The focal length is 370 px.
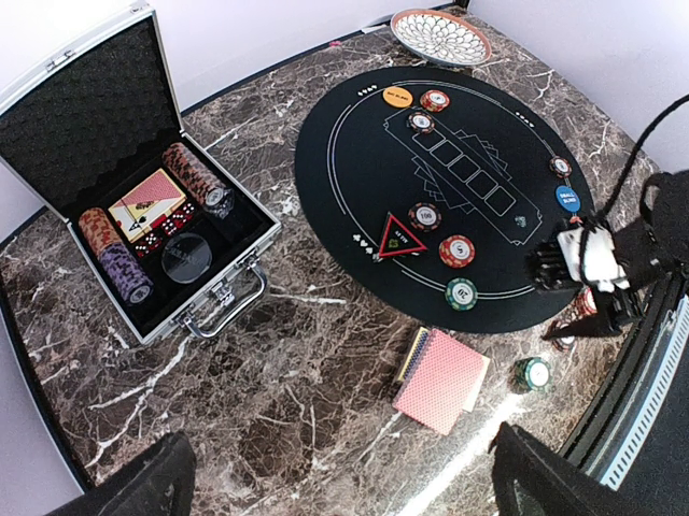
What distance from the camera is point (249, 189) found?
0.467m

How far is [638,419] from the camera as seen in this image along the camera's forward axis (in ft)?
1.189

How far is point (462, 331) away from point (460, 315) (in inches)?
0.77

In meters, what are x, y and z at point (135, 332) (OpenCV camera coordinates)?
(-0.211, 0.078, 0.347)

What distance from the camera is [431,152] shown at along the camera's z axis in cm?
51.4

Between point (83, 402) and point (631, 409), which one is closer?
point (83, 402)

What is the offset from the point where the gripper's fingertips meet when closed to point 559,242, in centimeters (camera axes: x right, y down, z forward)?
(15.8, -6.6, 13.9)

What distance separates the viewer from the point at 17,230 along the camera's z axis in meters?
0.422

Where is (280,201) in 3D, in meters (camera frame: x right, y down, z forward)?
(-0.069, -0.074, 0.463)

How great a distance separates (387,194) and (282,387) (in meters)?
0.274

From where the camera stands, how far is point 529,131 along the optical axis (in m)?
0.559

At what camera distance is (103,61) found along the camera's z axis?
0.275 m

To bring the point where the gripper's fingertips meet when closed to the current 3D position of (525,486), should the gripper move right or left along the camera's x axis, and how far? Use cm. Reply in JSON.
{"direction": "right", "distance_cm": 4.5}

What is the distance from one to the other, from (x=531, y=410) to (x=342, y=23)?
72.7cm

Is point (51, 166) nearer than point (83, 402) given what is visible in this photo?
Yes

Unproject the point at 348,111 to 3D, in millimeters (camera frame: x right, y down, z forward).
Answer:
(21, -228, 537)

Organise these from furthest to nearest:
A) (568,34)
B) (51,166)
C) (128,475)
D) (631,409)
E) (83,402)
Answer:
(568,34)
(631,409)
(83,402)
(51,166)
(128,475)

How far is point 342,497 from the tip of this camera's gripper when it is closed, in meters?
0.302

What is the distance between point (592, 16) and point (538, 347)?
2.429 feet

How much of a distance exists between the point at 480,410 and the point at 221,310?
12.36 inches

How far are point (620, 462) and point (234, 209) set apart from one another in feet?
2.010

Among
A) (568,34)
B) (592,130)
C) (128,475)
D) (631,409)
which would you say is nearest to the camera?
(128,475)

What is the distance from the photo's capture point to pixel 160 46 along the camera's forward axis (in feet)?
1.025

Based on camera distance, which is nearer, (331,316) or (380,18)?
(331,316)

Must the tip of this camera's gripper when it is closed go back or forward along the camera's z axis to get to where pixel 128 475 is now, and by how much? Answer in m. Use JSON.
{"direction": "back", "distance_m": 0.029}

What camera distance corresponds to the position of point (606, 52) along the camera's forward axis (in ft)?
1.917

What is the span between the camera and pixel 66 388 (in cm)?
34.0
